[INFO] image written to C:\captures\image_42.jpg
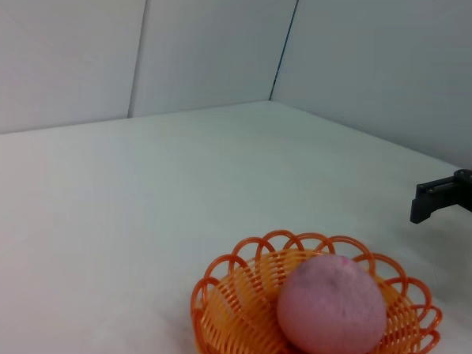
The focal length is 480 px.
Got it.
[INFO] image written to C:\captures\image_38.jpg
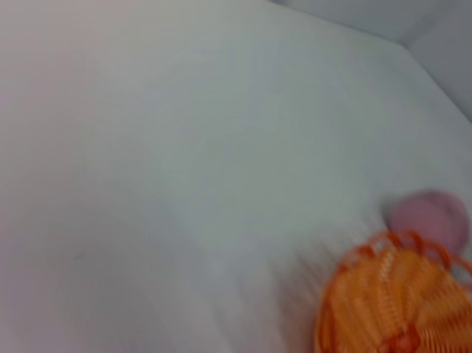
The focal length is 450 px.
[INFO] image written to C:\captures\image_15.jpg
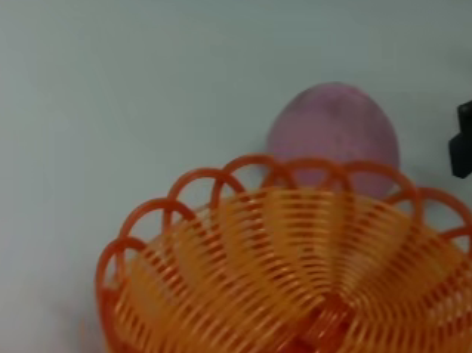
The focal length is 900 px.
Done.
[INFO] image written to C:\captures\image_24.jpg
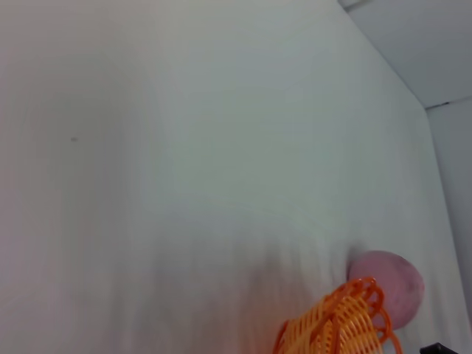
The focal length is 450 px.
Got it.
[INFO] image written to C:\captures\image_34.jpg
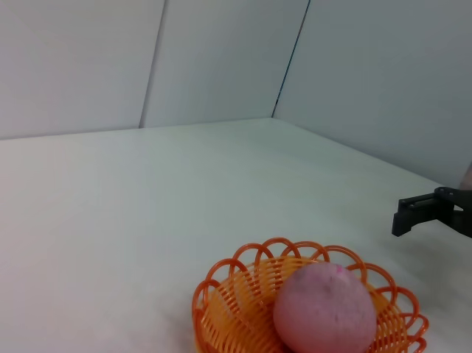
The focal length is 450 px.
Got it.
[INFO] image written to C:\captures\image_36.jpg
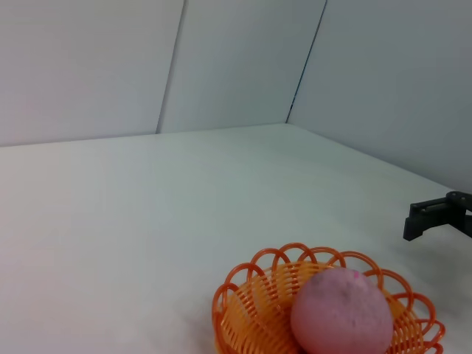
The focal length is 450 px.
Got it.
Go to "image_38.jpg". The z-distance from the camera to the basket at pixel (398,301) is 28.8 centimeters.
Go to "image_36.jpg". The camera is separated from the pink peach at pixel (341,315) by 26.4 centimeters.
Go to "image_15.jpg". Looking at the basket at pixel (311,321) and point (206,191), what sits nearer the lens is the basket at pixel (311,321).
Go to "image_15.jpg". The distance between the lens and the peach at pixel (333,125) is 41.3 centimeters.
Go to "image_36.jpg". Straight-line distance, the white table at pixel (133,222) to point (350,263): 20.4 centimeters.
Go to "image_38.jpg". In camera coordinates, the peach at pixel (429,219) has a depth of 34.0 centimeters.
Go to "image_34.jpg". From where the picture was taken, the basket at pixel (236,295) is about 28.7 centimeters away.
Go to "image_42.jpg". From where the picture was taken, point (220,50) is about 72.4 centimeters away.
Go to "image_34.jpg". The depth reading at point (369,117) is 82.3 centimeters.
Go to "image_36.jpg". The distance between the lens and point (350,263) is 42.4 centimeters.
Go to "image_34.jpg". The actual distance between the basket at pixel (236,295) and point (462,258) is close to 33.2 centimeters.
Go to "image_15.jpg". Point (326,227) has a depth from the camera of 36.7 centimeters.
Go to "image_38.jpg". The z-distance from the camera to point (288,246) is 28.0 centimeters.
